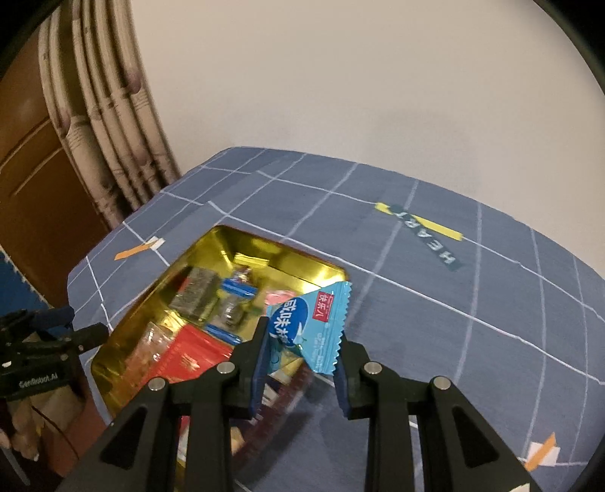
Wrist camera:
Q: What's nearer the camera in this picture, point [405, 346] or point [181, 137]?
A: point [405, 346]
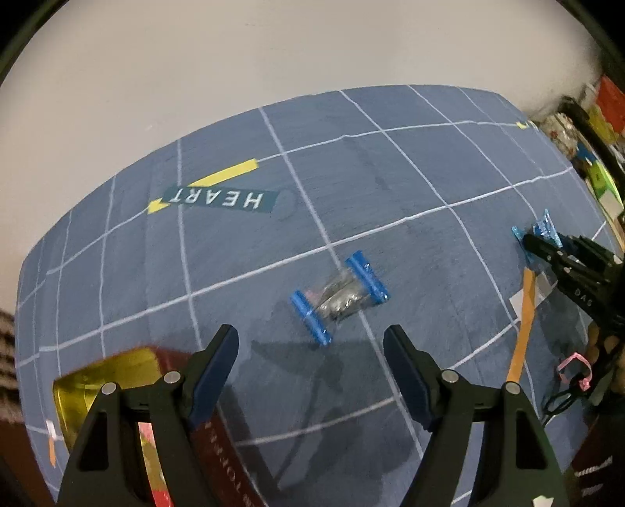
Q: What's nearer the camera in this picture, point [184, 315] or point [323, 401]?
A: point [323, 401]
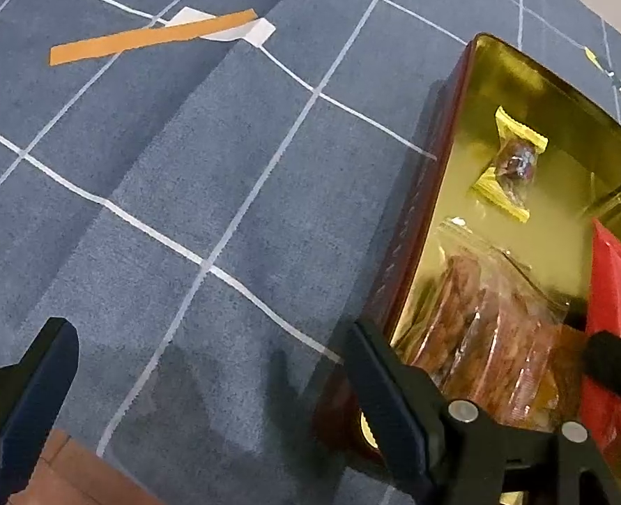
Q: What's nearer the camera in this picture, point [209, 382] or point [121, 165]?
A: point [209, 382]
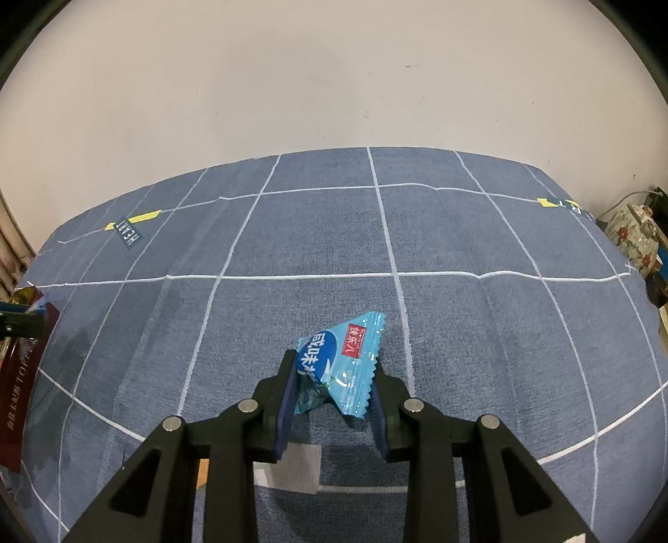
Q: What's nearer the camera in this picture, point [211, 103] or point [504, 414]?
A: point [504, 414]
